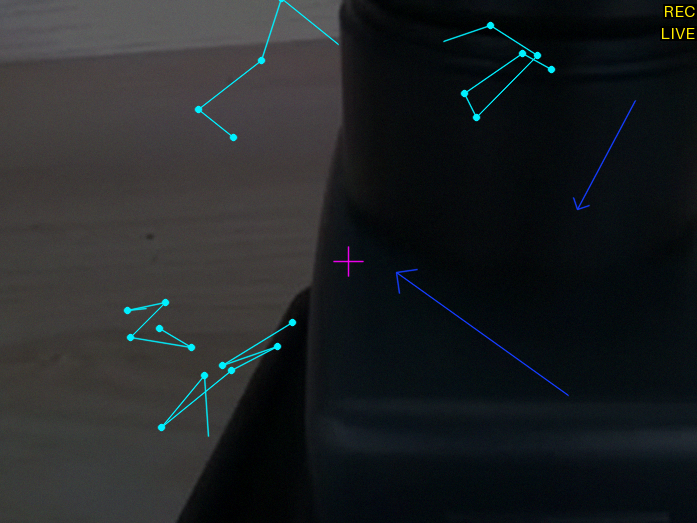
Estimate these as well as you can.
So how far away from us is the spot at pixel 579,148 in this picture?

6.3 cm

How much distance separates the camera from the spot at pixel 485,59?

6.2 cm

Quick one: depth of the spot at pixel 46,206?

29.3 cm

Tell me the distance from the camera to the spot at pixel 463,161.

6.6 cm

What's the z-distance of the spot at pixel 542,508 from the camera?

6.2 cm

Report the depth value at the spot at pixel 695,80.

6.3 cm

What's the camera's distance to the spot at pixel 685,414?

5.9 cm

